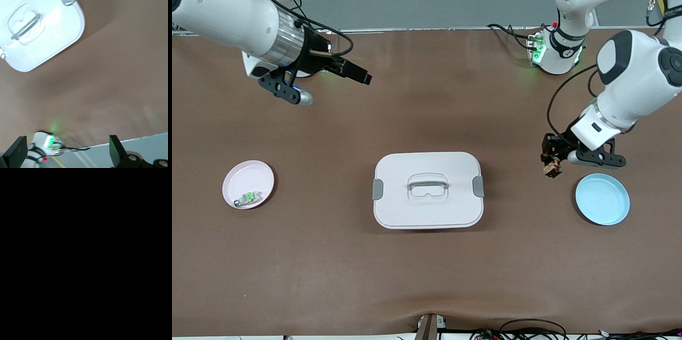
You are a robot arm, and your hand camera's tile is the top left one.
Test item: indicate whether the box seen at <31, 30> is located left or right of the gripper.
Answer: Left
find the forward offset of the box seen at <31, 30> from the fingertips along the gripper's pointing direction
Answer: 30.3 centimetres
